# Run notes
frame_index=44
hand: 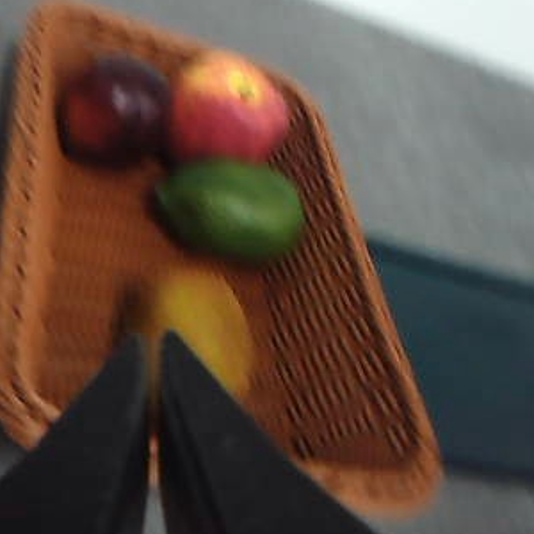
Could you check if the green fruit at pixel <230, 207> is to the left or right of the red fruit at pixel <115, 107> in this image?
Right.
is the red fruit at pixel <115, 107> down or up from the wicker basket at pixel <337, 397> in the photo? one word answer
Up.
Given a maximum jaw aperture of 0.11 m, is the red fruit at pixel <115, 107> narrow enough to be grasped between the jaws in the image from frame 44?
Yes.
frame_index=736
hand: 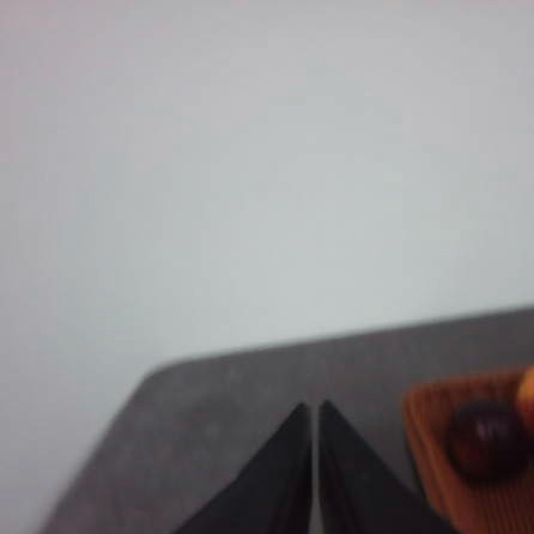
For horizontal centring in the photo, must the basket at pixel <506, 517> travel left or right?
Left.
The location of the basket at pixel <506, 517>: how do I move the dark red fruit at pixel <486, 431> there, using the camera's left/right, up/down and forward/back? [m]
Right by 0.009 m, down by 0.058 m, back by 0.017 m.
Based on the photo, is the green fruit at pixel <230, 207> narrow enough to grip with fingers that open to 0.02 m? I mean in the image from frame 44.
No.
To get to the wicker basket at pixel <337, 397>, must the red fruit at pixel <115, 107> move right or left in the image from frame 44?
Right.
